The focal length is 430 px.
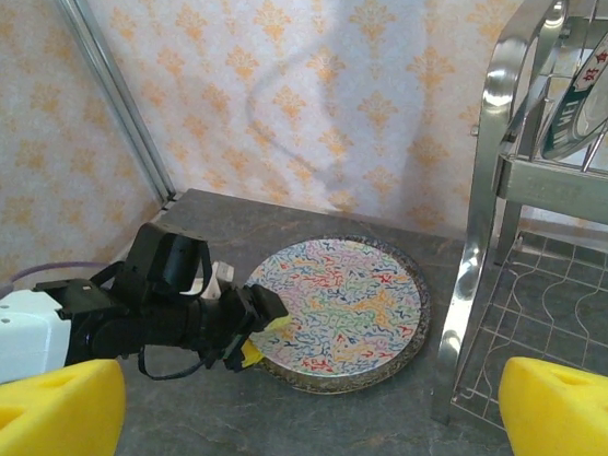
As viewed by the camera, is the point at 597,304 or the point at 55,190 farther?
the point at 55,190

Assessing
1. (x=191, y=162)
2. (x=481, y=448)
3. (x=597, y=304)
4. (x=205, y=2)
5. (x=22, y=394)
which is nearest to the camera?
(x=22, y=394)

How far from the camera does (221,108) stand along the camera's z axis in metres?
0.732

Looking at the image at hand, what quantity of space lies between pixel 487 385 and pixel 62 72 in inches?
30.85

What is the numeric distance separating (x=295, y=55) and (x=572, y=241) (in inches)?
18.41

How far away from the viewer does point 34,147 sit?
2.266 ft

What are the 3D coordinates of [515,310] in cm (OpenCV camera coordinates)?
(26.7, 10.3, 53.4)

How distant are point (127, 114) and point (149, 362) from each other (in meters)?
0.467

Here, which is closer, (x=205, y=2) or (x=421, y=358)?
(x=421, y=358)

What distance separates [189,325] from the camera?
452mm

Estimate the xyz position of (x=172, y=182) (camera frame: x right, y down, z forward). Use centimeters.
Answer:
(-29.0, -10.1, 94.2)

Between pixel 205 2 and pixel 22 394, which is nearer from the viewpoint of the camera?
pixel 22 394

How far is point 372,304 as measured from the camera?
0.595 metres

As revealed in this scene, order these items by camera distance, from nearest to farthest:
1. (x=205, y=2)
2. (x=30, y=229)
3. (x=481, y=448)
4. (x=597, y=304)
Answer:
(x=481, y=448), (x=597, y=304), (x=205, y=2), (x=30, y=229)

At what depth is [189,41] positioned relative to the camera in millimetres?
662

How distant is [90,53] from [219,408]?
617 mm

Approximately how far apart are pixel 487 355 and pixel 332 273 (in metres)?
0.240

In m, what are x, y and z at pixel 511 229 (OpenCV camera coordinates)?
(0.282, 0.001, 0.574)

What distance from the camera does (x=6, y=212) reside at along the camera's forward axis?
67.2 centimetres

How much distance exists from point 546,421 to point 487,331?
0.491m

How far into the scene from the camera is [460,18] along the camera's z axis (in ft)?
1.544

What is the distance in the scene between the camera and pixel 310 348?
563mm

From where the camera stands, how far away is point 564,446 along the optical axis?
0.072 meters
